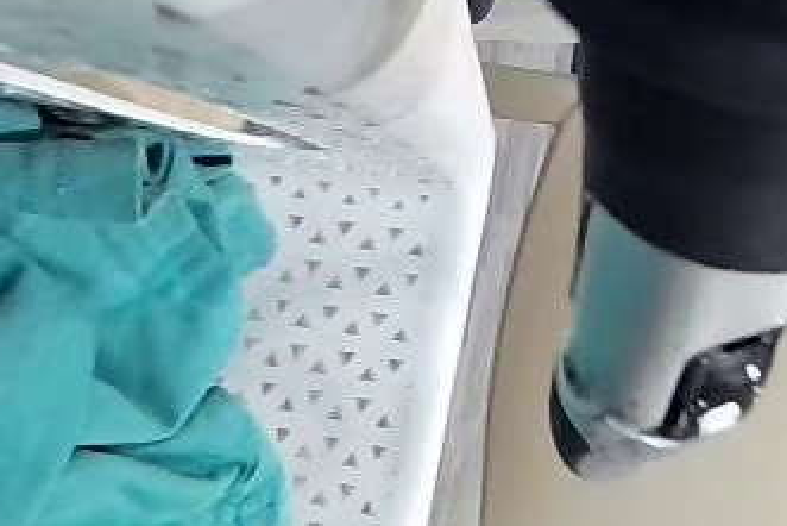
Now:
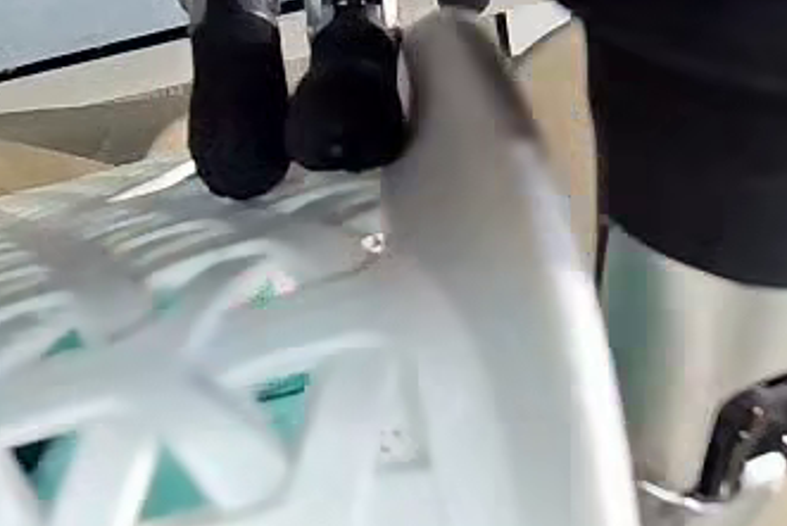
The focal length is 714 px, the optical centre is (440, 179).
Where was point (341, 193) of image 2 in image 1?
moved
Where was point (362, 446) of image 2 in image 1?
moved
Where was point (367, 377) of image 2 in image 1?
moved
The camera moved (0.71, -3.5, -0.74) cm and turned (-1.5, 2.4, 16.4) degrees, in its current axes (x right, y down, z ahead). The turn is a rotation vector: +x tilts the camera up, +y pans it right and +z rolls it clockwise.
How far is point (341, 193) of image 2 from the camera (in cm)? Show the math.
Same point in image 1: it moved, so can't triangulate
Estimated depth ~ 7.4 cm
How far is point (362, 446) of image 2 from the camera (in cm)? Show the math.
Same point in image 1: it moved, so can't triangulate
Estimated depth ~ 5.4 cm
